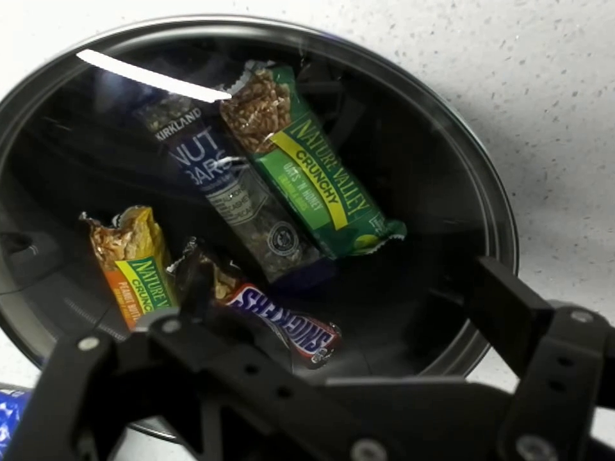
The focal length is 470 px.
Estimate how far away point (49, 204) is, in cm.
28.4
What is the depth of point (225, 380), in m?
0.09
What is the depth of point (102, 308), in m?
0.33
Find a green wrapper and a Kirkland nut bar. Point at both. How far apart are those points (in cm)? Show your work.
Green wrapper: at (272, 122), depth ≈ 23.7 cm
Kirkland nut bar: at (207, 155), depth ≈ 25.0 cm
Offset in the image plane ≈ 3.8 cm
Depth offset = 25.0 - 23.7 = 1.3 cm
Straight-line distance = sqrt(offset in the image plane^2 + depth offset^2) = sqrt(3.8^2 + 1.3^2) = 4.0 cm
